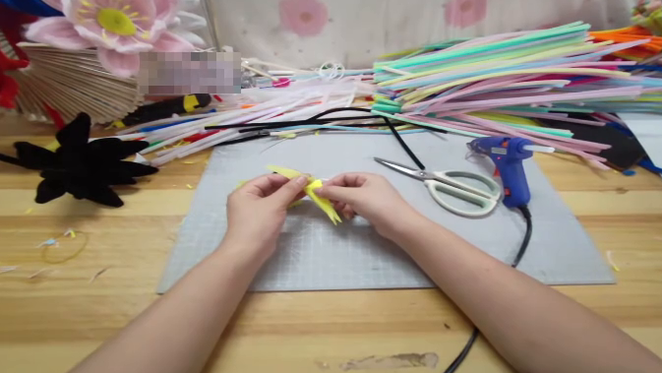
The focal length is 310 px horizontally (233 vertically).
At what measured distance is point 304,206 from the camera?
0.367m

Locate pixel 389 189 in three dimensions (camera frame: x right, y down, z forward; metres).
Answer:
(0.060, 0.004, 0.308)

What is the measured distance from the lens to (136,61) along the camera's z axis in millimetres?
331

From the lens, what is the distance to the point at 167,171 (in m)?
0.416

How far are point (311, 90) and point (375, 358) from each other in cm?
48.4

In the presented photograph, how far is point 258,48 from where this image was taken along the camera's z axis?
54.9 centimetres

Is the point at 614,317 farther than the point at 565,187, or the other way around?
the point at 565,187

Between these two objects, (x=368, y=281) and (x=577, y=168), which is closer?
(x=368, y=281)

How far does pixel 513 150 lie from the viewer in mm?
332

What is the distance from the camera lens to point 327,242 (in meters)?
0.334

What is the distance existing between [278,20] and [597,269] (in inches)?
24.55

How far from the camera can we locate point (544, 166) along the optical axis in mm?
426

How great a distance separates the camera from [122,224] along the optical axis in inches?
14.20

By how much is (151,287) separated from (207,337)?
0.107m

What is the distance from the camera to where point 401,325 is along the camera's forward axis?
27.8 centimetres

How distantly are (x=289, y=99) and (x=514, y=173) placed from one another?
358mm

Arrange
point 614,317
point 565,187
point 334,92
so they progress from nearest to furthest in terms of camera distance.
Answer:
point 614,317 → point 565,187 → point 334,92

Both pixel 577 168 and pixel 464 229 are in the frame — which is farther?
pixel 577 168

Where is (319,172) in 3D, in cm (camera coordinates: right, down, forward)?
(-1.4, -2.5, 40.7)

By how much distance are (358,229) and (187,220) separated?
19.2 cm

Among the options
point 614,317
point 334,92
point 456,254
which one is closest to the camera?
point 456,254

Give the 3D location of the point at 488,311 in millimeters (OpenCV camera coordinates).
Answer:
(124, 130, 239)

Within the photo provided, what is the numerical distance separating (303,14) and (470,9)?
0.266 metres
